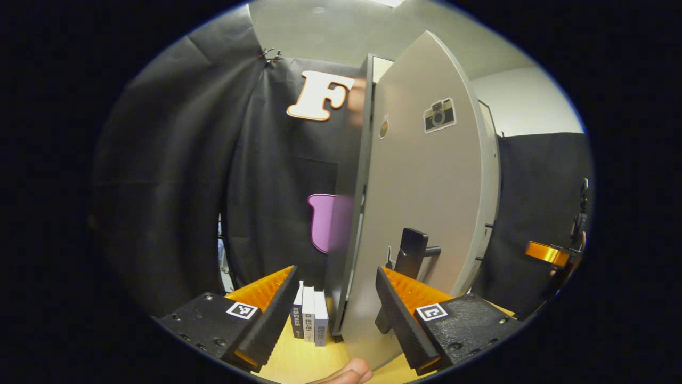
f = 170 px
Prompt: Quick one: how much further out is pixel (318, 106) than pixel (346, 255) (inches)? Answer in JSON.
Response: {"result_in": 11.1}

Prompt: How far off is pixel (323, 134) from whoever took this picture (inches)? Answer in JSON.
Response: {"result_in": 24.7}

Prompt: Pixel (394, 109) and pixel (279, 116): which is further from the camera? Answer in JSON.
Response: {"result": "pixel (279, 116)"}

Prompt: How far is pixel (201, 229) from me, looking through this camera (inches)? Answer in JSON.
Response: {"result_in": 14.9}

Prompt: What's the z-distance of pixel (307, 172) from the camera (inches)? Answer in JSON.
Response: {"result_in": 25.1}

